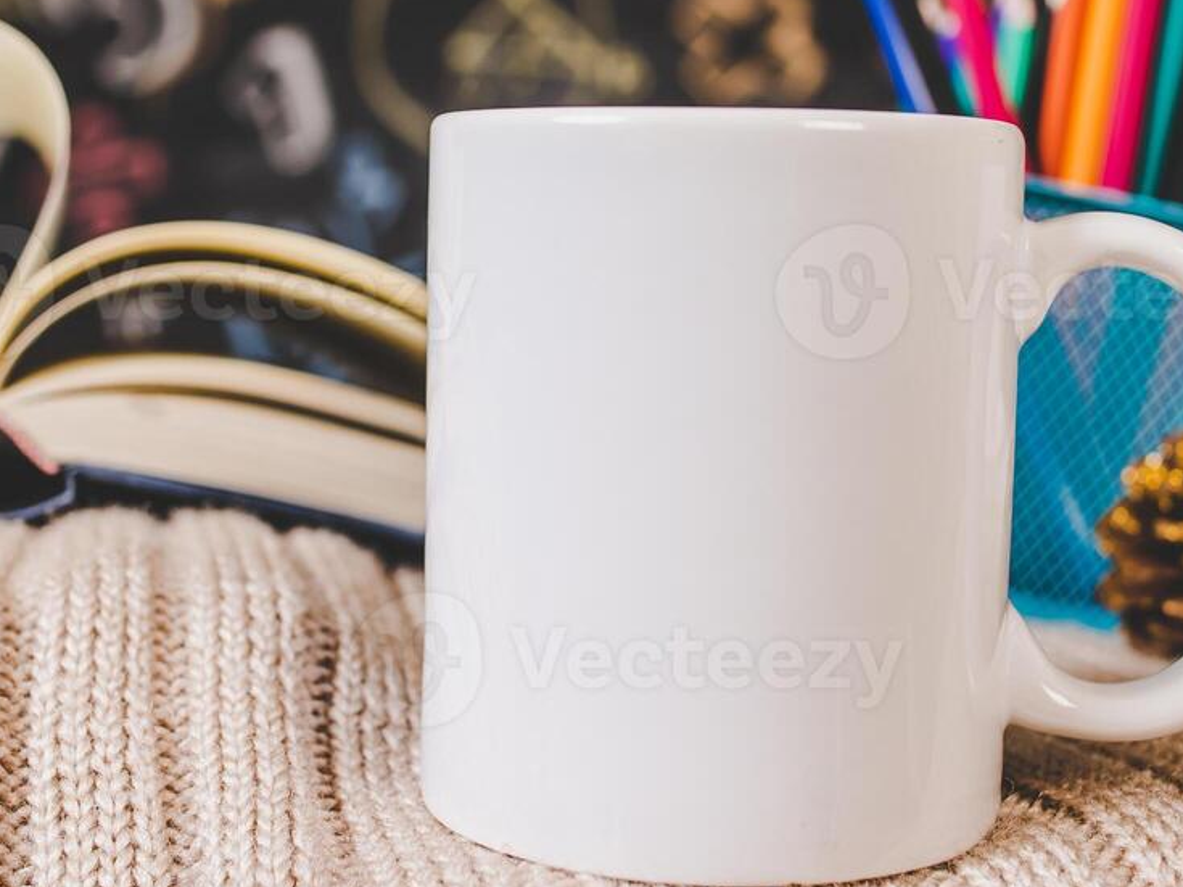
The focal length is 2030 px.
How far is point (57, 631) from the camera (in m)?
0.35
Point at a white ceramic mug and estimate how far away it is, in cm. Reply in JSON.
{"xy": [765, 485], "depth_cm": 30.4}
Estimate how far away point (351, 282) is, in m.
0.48
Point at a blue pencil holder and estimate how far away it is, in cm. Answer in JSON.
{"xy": [1108, 396], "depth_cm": 42.6}
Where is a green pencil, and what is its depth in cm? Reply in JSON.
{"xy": [1177, 36], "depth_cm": 42.3}
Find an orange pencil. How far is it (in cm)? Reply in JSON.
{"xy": [1103, 28], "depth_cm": 42.5}
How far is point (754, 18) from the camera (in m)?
0.51
